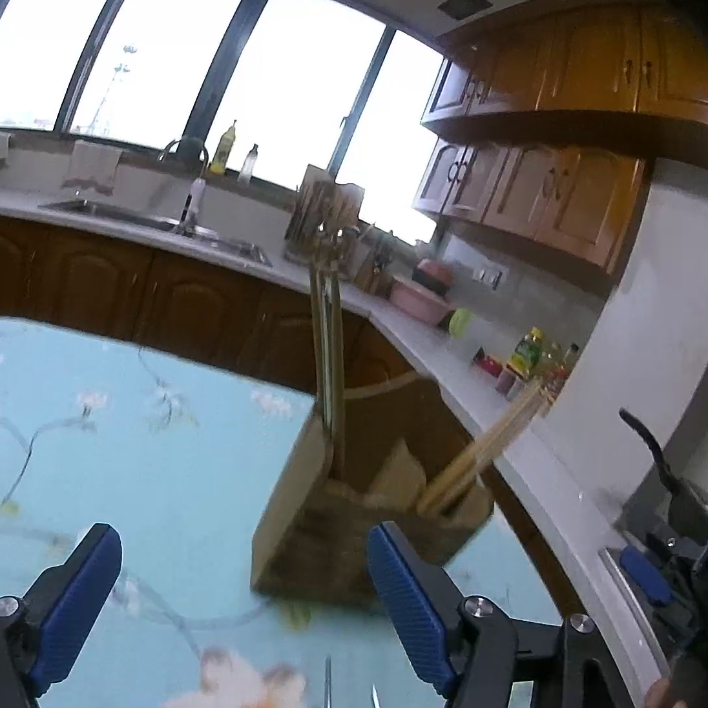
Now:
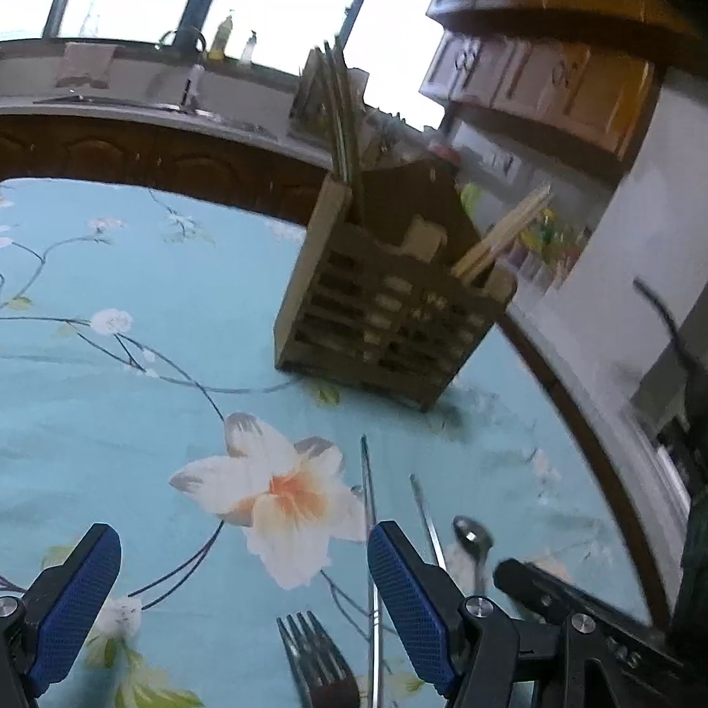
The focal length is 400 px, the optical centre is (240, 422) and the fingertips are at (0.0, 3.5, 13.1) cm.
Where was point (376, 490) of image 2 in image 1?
out of view
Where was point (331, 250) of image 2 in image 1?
[307, 508]
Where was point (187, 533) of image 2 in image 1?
out of view
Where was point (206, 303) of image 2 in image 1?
[187, 516]
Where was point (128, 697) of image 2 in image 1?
out of view
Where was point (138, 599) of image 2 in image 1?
out of view
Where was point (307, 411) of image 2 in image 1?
[277, 638]
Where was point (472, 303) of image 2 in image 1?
[443, 532]
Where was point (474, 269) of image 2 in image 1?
[449, 493]
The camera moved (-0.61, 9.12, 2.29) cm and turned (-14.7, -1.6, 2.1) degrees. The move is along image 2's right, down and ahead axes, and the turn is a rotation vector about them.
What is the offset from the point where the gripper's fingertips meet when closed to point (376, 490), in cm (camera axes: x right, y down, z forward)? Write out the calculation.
In image 1: out of view, so can't triangulate
Depth: about 23.3 cm
Right of the camera: about 8.3 cm
Down from the camera: about 4.2 cm
Offset = (right, down, depth) - fingertips = (8.3, 4.2, 23.3) - (0.0, 3.5, 13.1) = (8.3, 0.7, 10.2) cm
If I closed now, would that point be between the fingertips? no
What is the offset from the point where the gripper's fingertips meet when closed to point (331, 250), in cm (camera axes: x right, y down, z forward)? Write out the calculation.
In image 1: (307, 508)
Lens distortion: too large to triangulate
Depth: about 22.0 cm
Right of the camera: about 5.4 cm
Down from the camera: about -10.3 cm
Offset = (right, down, depth) - fingertips = (5.4, -10.3, 22.0) - (0.0, 3.5, 13.1) = (5.4, -13.8, 8.9) cm
If I closed now, would that point be between the fingertips? no
